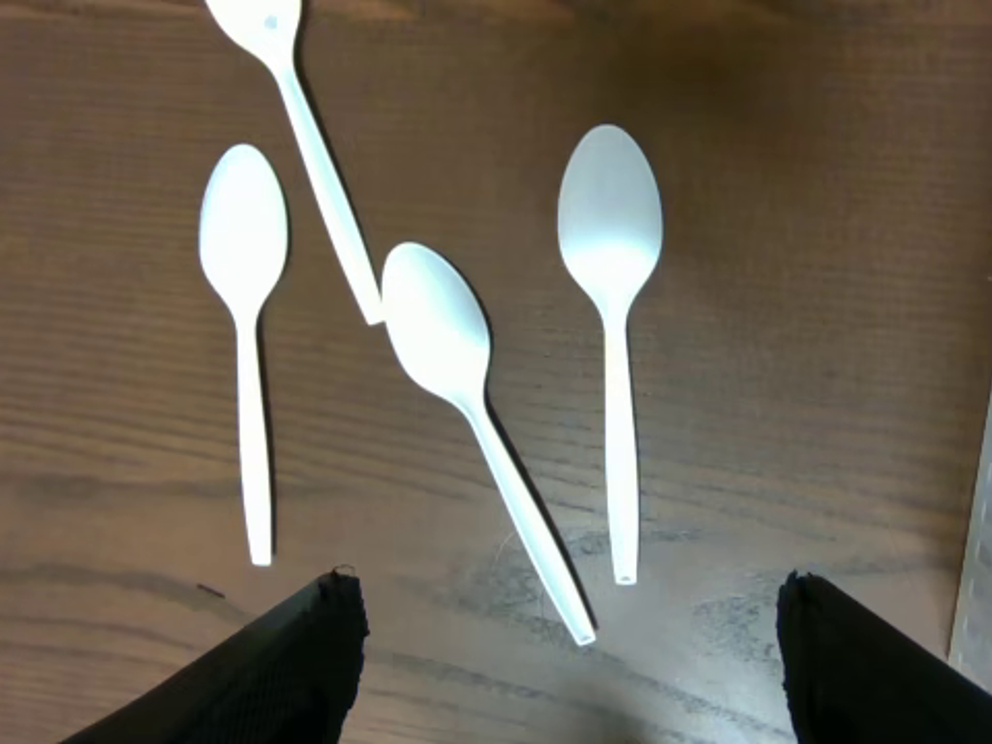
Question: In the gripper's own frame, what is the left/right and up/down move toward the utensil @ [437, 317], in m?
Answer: You'd move 0.047 meters to the left and 0.021 meters down.

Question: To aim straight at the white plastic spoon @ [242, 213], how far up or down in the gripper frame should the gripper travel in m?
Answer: Estimate: 0.013 meters up.

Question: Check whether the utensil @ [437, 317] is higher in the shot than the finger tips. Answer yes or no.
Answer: Yes.

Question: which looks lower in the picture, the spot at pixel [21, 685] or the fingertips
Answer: In the picture, the spot at pixel [21, 685] appears lower than the fingertips.

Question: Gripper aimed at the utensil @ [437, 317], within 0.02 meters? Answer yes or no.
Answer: No.

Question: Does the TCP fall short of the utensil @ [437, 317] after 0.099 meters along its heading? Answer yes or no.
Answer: Yes.

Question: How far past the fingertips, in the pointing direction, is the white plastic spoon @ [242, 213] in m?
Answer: Around 0.191 meters to go.

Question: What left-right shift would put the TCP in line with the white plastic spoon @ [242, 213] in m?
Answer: It's 0.125 meters to the left.

